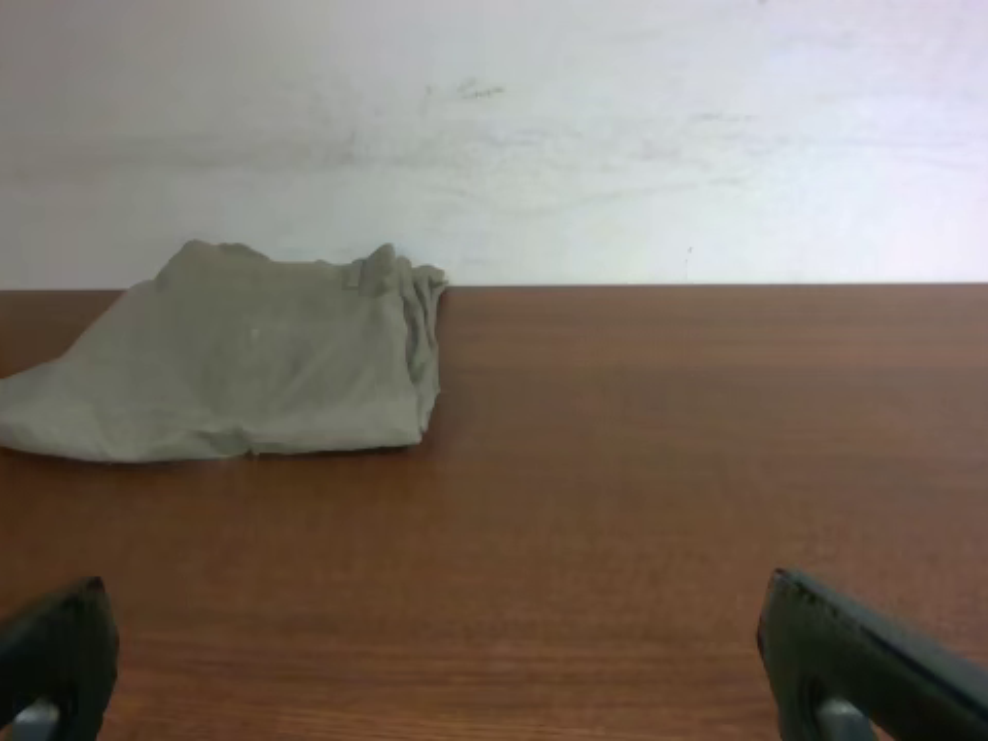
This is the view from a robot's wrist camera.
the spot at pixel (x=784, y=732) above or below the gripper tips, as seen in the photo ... Below
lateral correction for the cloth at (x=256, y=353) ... Left
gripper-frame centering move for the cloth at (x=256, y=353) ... Left 13.0 centimeters; down 12.0 centimeters
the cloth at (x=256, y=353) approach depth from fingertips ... 35.2 centimeters
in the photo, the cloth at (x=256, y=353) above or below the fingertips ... Above
